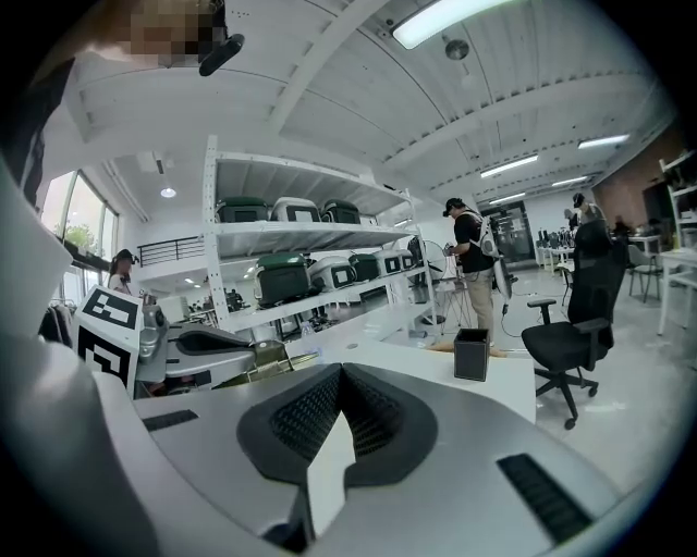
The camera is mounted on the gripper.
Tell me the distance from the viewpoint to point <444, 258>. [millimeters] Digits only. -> 2339
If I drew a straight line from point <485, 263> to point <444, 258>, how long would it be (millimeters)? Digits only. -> 1018
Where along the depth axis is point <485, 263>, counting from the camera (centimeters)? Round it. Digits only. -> 135
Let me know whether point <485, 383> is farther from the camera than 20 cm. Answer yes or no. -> yes
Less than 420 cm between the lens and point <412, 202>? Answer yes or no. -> yes
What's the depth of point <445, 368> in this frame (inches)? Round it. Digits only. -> 17
